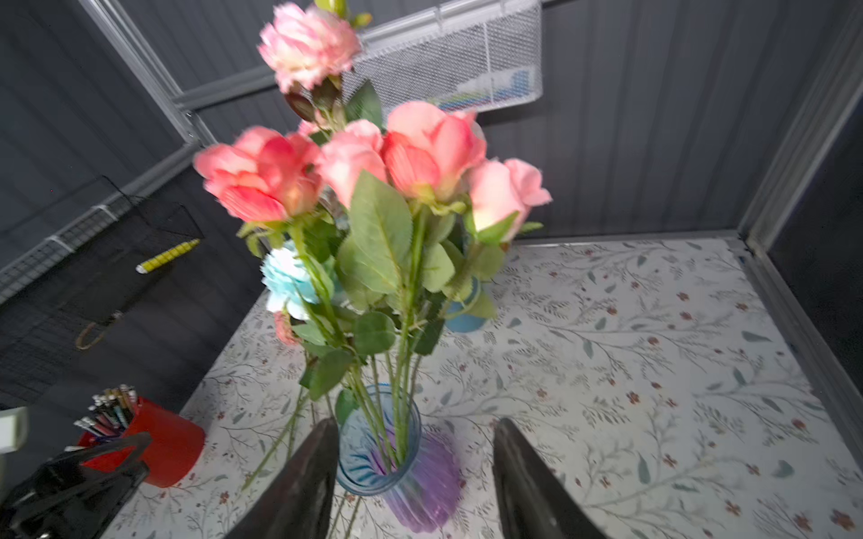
In the camera image, does the pink rose at x=310, y=46 fail to be on the gripper's right? -> yes
A gripper heading camera-right to come level with the pink rose at x=310, y=46 halts here. Which error is this, stopped short or overshot? -> overshot
